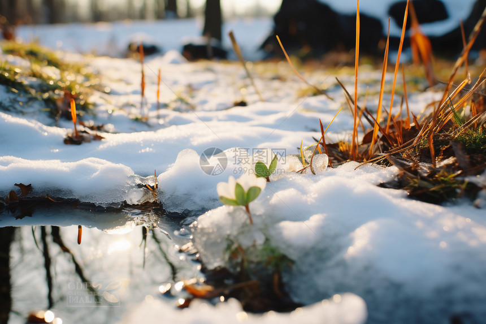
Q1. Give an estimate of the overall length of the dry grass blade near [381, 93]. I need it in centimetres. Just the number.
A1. 12.0

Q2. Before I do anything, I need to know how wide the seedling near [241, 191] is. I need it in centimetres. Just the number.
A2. 3.0

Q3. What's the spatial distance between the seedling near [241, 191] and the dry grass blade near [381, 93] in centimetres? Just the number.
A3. 14.9

